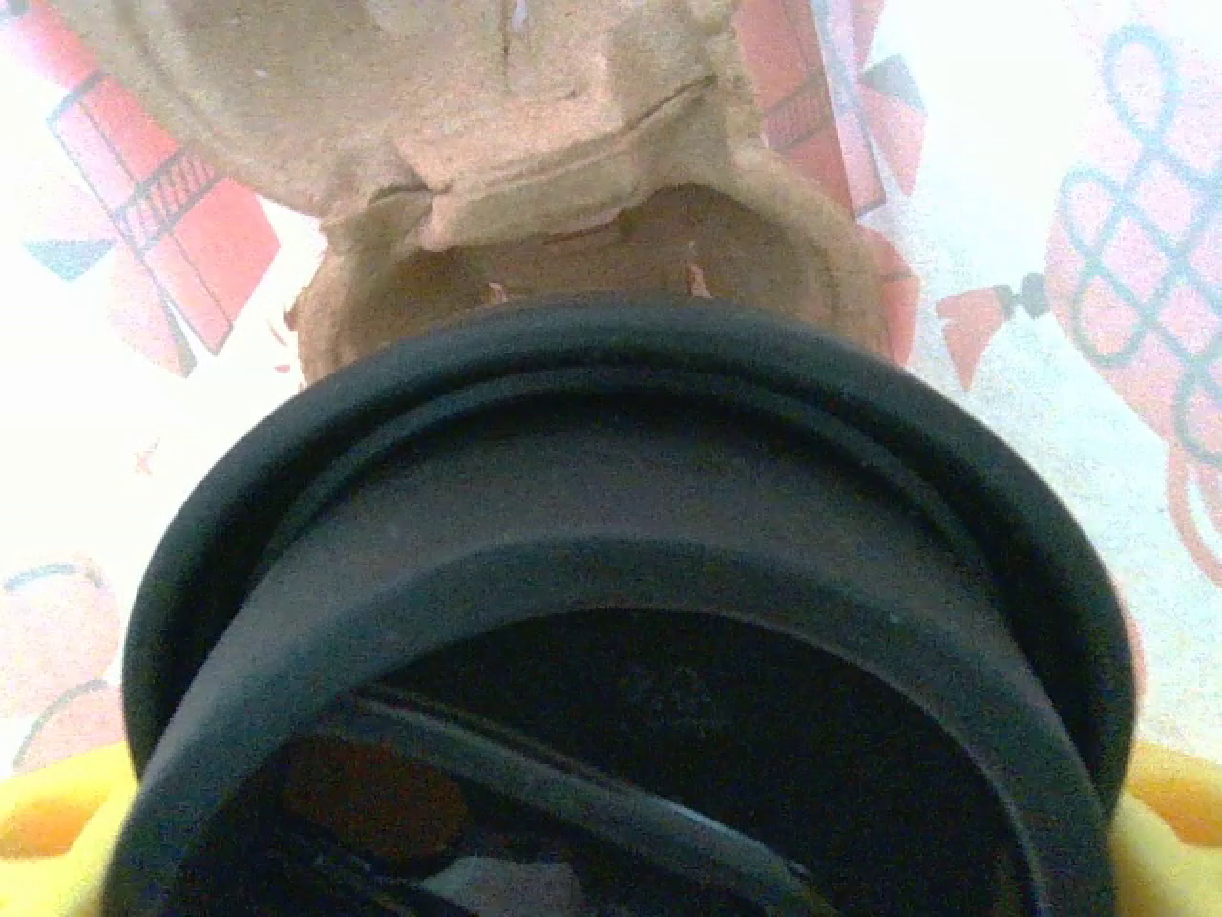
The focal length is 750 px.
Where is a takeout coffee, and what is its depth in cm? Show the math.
Pixel: (631, 631)
Opposite edges: (134, 611), (1123, 611)
Apparent size = 1123 - 134 = 989 px
Actual size ≈ 10.1 cm
Depth = focal length × actual size / apparent size = 750 × 10.1 / 989 = 7.7 cm
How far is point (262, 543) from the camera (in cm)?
8.1
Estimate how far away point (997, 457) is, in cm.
7.2
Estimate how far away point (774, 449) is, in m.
0.071
